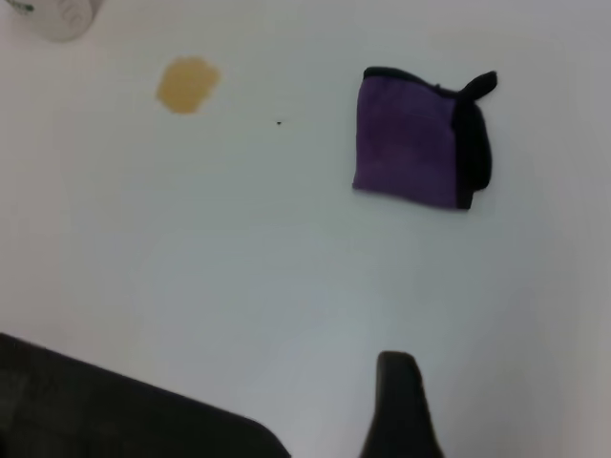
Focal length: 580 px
1. How far is point column 594, row 305 from me, looking through this camera? [m]
I'd say 0.426 m.
2. Please compute the straight-line distance between point column 73, row 361 and point column 388, row 211. [m]
0.272 m or so.
3. What's the z-distance of point column 301, row 431 from the camera? [m]
Maybe 0.417 m.
4. What distance separates point column 500, row 196 from the camera? [m]
Around 0.461 m.
5. What's the depth of point column 496, row 391 in this frame? [m]
Estimated at 0.413 m.
